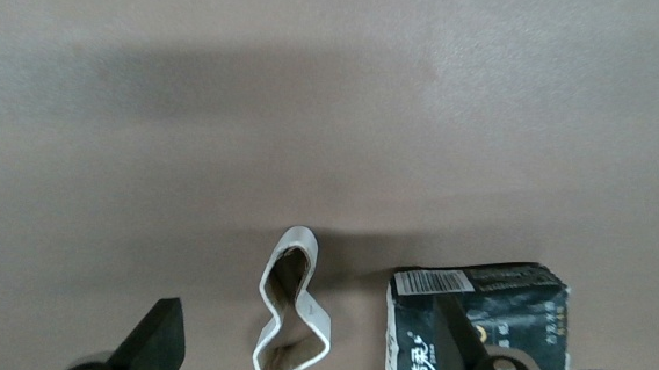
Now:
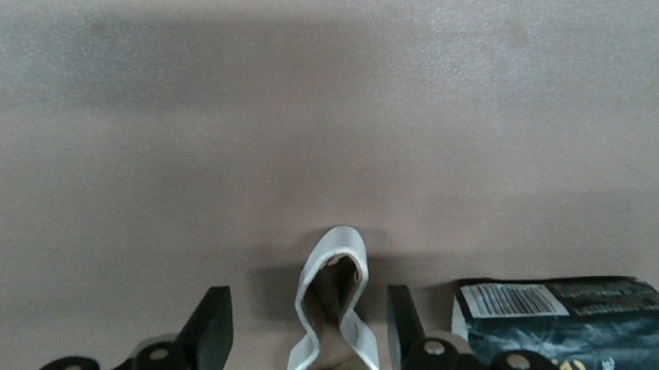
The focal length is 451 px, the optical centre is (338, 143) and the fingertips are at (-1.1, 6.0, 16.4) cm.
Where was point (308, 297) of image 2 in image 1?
[270, 282]
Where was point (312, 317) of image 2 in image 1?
[274, 297]
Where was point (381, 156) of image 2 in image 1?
[328, 167]
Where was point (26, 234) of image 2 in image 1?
[58, 223]
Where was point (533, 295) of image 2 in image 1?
[450, 277]
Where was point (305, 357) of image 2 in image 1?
[270, 332]
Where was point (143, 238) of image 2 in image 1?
[148, 226]
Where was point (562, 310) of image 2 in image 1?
[469, 287]
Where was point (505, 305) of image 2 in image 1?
[426, 285]
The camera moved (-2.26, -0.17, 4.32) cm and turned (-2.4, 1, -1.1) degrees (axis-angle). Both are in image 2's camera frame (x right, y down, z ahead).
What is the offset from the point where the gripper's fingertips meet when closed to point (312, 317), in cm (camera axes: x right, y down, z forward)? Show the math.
Same point in image 1: (274, 297)
Lens distortion: small
Without the rotation = (274, 297) rotated by (2.4, -1, 1.1) degrees = (264, 275)
Parallax in x = 264 - 312 = -48 px
Pixels from centre = 264 - 338 = -74 px
Depth = (focal length * move right - pixels from centre * move ahead) / parallax = (451 * (-2.26) - (-74) * 4.32) / (-48) = (-1019.26 - (-319.68)) / (-48) = -699.58 / (-48) = 14.6 cm
Right of the camera = (x - centre x) * depth / focal length = (312 - 338) * 14.6 / 451 = -0.8 cm
Down from the camera = (y - centre y) * depth / focal length = (317 - 143) * 14.6 / 451 = 5.6 cm
From the fingertips = (right, down, depth) - fingertips = (-0.8, 5.6, 14.6) - (-1.1, 6.0, 16.4) = (0.3, -0.4, -1.8) cm
Is that point where the fingertips would close? yes
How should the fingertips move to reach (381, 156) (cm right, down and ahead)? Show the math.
Same point in image 1: (328, 167)
Lens distortion: small
Without the rotation = (328, 167) rotated by (2.4, -1, 1.1) degrees = (320, 148)
Parallax in x = 320 - 381 = -61 px
Pixels from centre = 320 - 338 = -18 px
Depth = (focal length * move right - pixels from centre * move ahead) / parallax = (451 * (-2.26) - (-18) * 4.32) / (-61) = (-1019.26 - (-77.76)) / (-61) = -941.5 / (-61) = 15.4 cm
Right of the camera = (x - centre x) * depth / focal length = (381 - 338) * 15.4 / 451 = 1.5 cm
Down from the camera = (y - centre y) * depth / focal length = (156 - 143) * 15.4 / 451 = 0.4 cm
From the fingertips = (right, down, depth) - fingertips = (1.5, 0.4, 15.4) - (-1.1, 6.0, 16.4) = (2.6, -5.6, -1.0) cm
Is that point where the fingertips would close? no
